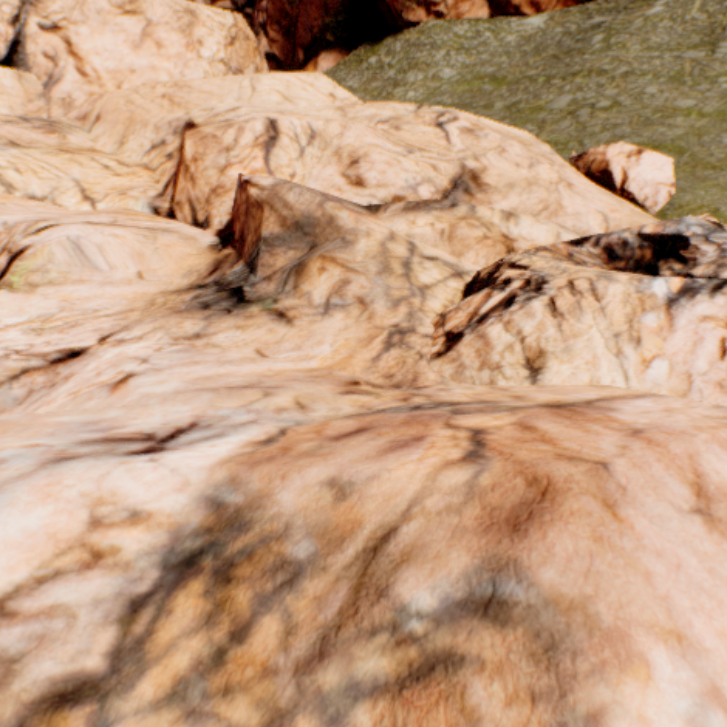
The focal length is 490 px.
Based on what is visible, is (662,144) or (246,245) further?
(662,144)

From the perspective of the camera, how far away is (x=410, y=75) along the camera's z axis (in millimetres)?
29558

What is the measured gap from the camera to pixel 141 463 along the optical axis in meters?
3.65

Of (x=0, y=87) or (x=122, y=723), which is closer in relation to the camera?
(x=122, y=723)

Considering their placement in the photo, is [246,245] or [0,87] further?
[0,87]

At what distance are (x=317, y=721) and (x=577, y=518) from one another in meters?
1.31

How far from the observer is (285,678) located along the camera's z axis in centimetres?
220

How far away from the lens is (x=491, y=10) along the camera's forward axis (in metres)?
31.0

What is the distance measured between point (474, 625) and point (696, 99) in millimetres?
22265

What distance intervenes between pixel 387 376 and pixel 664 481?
4371 millimetres

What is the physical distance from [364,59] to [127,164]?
23.3 meters

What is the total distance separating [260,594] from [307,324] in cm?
605

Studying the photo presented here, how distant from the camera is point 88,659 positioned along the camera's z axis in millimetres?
2706

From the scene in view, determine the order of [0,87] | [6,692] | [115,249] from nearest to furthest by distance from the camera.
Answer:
[6,692]
[115,249]
[0,87]

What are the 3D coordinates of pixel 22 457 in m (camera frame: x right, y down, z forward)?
(-2.44, 0.66, 3.75)

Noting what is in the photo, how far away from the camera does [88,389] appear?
6.71 m

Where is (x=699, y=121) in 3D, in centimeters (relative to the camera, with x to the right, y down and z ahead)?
(1174, -845, 1608)

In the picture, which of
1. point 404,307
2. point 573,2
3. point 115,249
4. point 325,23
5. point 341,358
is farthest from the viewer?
point 325,23

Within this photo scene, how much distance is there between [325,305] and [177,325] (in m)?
2.64

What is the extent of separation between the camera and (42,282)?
10.6m

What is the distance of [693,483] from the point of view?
2.49 meters

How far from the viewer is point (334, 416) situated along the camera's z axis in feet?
15.8

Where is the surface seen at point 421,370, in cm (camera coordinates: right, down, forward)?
(80, 7, 666)
